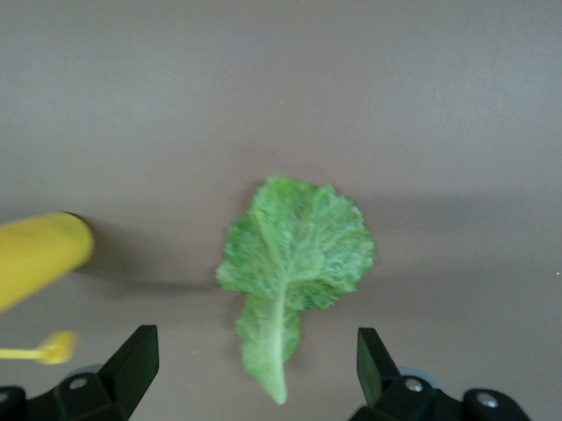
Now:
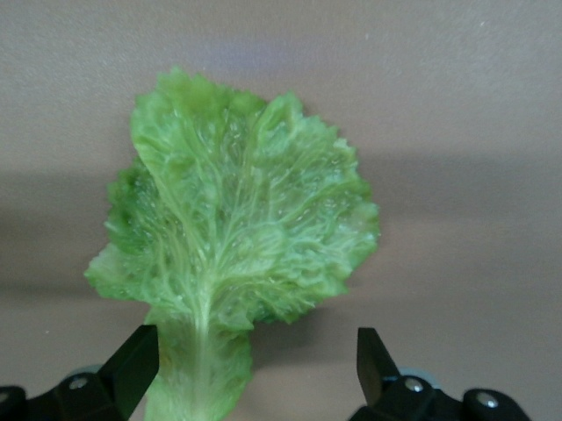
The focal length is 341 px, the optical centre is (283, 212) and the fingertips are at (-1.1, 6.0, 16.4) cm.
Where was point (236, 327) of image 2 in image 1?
[296, 308]
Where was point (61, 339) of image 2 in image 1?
[190, 316]
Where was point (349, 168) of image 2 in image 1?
[358, 222]
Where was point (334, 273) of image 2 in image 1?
[350, 279]
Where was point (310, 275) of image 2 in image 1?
[337, 279]
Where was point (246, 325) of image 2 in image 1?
[301, 308]
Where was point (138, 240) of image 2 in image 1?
[241, 259]
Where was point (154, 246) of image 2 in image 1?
[250, 262]
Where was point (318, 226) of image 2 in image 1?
[341, 253]
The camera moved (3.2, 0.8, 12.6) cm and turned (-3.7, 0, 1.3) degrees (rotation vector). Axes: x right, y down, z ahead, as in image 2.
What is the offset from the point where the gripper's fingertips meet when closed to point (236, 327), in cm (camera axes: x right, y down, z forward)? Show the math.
Match in image 1: (296, 308)
Lens distortion: small
With the camera's turn undone = (296, 308) rotated by (3.7, 0, -1.3) degrees = (298, 284)
Parallax in x = 298 − 236 = 62 px
Pixels from centre = 298 − 283 = 15 px
Depth = (focal length × move right − pixels from centre × move ahead) ÷ parallax = (341 × 3.2 − 15 × 12.6) ÷ 62 = (1091.2 − 189) ÷ 62 = 902.2 ÷ 62 = 14.6 cm
Right of the camera = (x − centre x) × depth ÷ focal length = (236 − 283) × 14.6 ÷ 341 = -2.0 cm
Down from the camera = (y − centre y) × depth ÷ focal length = (327 − 212) × 14.6 ÷ 341 = 4.9 cm
Offset = (right, down, depth) − fingertips = (-2.0, 4.9, 14.6) − (-1.1, 6.0, 16.4) = (-0.9, -1.1, -1.8) cm
Would the fingertips close on that exact spot? maybe
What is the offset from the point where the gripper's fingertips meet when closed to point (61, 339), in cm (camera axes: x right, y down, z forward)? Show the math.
Match in image 1: (190, 316)
Lens distortion: small
With the camera's turn undone = (190, 316) rotated by (3.7, 0, -1.3) degrees = (194, 294)
Parallax in x = 194 − 61 = 133 px
Pixels from centre = 194 − 283 = -89 px
Depth = (focal length × move right − pixels from centre × move ahead) ÷ parallax = (341 × 3.2 − (-89) × 12.6) ÷ 133 = (1091.2 − (-1121.4)) ÷ 133 = 2212.6 ÷ 133 = 16.6 cm
Right of the camera = (x − centre x) × depth ÷ focal length = (61 − 283) × 16.6 ÷ 341 = -10.8 cm
Down from the camera = (y − centre y) × depth ÷ focal length = (339 − 212) × 16.6 ÷ 341 = 6.2 cm
Offset = (right, down, depth) − fingertips = (-10.8, 6.2, 16.6) − (-1.1, 6.0, 16.4) = (-9.7, 0.2, 0.2) cm
Would the fingertips close on that exact spot? no
